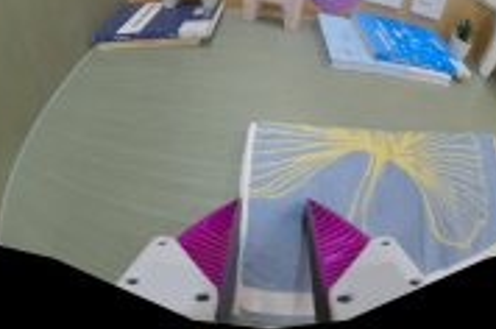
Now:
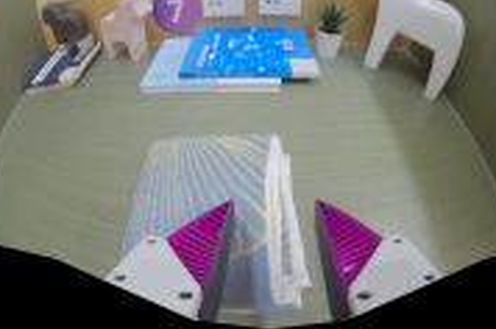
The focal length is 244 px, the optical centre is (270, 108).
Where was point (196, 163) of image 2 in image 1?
[441, 145]
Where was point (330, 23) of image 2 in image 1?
[465, 34]
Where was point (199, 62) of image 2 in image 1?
[386, 46]
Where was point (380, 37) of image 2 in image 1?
[495, 52]
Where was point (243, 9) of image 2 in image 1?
[400, 4]
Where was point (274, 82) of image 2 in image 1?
[446, 77]
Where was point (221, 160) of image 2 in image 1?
[455, 142]
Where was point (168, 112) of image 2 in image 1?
[376, 93]
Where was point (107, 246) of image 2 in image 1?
hidden
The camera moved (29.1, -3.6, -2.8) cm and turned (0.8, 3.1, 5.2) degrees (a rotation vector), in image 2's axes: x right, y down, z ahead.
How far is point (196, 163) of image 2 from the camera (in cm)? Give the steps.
Match in image 1: (441, 145)
Lens distortion: too large to triangulate
Estimated depth ~ 28.2 cm
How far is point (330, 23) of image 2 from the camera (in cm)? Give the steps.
Match in image 1: (465, 34)
Lens distortion: too large to triangulate
Estimated depth ~ 46.7 cm
